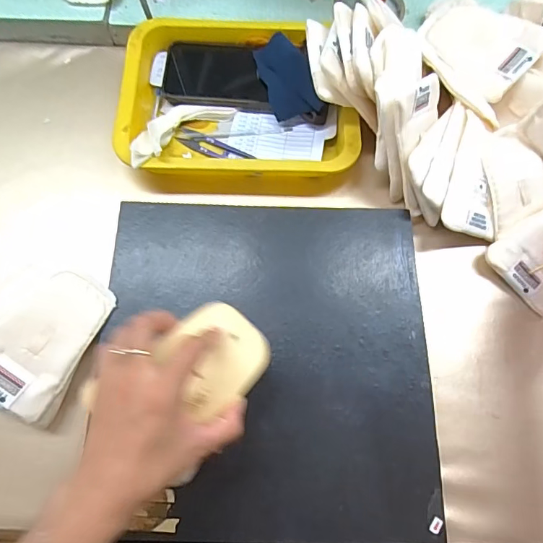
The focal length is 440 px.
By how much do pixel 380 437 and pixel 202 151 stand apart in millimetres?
347

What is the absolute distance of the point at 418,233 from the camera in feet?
1.539

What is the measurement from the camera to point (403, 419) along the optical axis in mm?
389

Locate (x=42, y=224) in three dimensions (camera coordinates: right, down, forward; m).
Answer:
(-0.245, -0.050, 0.471)

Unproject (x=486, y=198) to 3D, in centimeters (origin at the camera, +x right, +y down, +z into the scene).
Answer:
(21.8, -7.4, 44.6)

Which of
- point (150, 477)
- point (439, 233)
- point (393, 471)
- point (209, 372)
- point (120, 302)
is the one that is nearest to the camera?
point (150, 477)

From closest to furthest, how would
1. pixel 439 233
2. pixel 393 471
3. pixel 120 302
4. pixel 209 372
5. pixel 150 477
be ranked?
pixel 150 477, pixel 209 372, pixel 393 471, pixel 120 302, pixel 439 233

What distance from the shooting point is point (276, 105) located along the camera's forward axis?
492 mm

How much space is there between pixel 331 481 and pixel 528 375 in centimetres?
22.2

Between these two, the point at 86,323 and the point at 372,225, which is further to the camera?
the point at 372,225

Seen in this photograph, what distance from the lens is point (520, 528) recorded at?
38.8cm

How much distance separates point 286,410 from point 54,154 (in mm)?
377

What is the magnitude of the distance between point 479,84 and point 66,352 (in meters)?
0.492

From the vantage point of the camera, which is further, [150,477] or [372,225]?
[372,225]

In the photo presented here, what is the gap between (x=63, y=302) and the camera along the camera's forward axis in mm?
395

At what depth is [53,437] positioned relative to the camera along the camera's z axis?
40.2cm

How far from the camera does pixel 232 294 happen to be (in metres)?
0.425

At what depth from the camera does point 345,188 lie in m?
0.488

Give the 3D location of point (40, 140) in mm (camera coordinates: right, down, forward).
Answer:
(-262, -149, 499)

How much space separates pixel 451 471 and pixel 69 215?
0.455 meters

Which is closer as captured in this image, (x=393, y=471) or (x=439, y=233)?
(x=393, y=471)

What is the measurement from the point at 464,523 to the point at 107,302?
1.234ft

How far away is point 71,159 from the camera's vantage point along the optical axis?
0.494 meters
